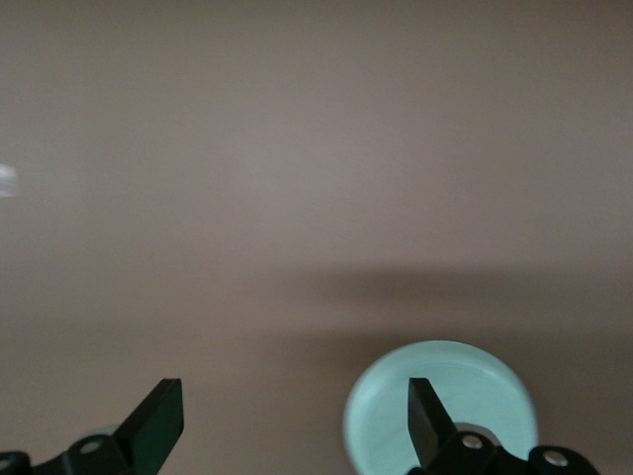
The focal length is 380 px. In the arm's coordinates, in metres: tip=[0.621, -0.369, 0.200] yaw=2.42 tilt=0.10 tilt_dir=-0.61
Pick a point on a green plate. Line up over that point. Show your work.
Green plate: pixel (480, 391)
Spot straight below the gripper: (331, 283)
Offset right in the picture ≈ 0.132 m
Offset up in the picture ≈ -0.089 m
Picture right, in the arm's axes = (cos(yaw), sin(yaw)) = (cos(2.42), sin(2.42)) = (-0.751, 0.661)
Picture up, in the arm's axes = (-sin(yaw), cos(yaw)) = (-0.661, -0.751)
Move = offset right · picture right + offset up · picture up = 0.132 · (-0.751, 0.661) + (-0.089) · (-0.661, -0.751) = (-0.040, 0.154) m
New position = tip + move = (0.621, -0.369) + (-0.040, 0.154) = (0.581, -0.215) m
Length of the move = √((-0.040)² + 0.154²) = 0.159 m
Already lined up (within 0.02 m)? 0.159 ≥ 0.02, so no
